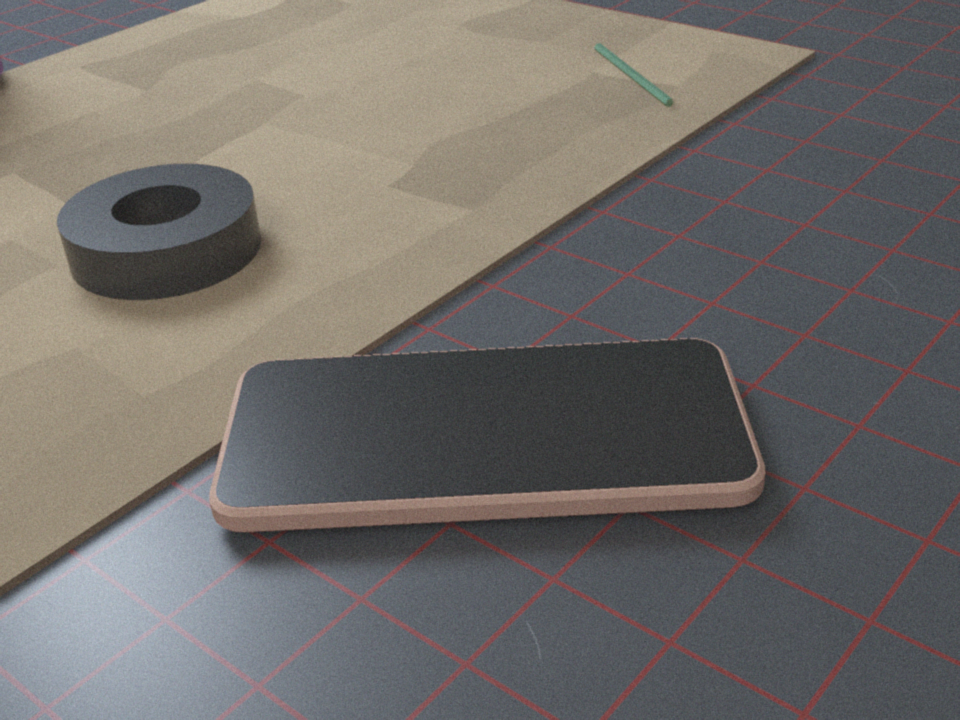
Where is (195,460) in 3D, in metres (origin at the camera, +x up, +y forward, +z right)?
(-0.028, 0.329, -0.080)

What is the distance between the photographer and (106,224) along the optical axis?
40.8cm

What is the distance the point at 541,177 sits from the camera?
0.466 m

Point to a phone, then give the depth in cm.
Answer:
[485,436], 31.7 cm

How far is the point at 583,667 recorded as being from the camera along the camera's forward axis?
264 mm

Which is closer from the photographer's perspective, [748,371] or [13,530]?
[13,530]

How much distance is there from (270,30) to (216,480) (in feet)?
1.275

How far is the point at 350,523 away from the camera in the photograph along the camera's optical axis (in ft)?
0.982

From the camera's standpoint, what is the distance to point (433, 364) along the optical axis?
1.138ft

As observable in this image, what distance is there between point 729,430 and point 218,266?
19.0 cm

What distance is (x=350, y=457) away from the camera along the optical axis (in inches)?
12.30

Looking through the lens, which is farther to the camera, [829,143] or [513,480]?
[829,143]

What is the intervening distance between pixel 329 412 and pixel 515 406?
0.173ft

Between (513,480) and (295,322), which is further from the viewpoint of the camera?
(295,322)

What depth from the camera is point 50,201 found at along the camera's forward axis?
0.469 meters

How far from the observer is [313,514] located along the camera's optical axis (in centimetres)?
29.7

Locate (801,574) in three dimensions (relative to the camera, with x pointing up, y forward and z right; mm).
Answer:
(-52, 285, 79)

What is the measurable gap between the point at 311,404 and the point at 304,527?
45 mm
